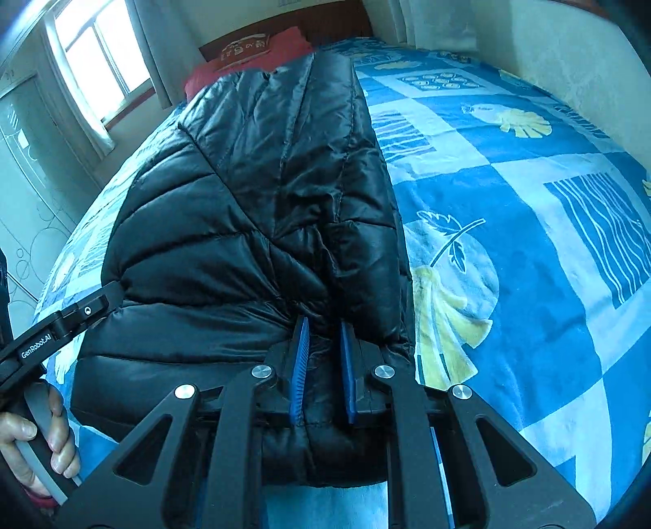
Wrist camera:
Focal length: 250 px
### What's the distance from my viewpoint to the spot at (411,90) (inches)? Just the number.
14.4

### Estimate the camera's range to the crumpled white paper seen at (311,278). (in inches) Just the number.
No crumpled white paper in view

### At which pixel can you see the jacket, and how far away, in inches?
(244,211), 4.8 inches

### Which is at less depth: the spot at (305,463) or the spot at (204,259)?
spot at (305,463)

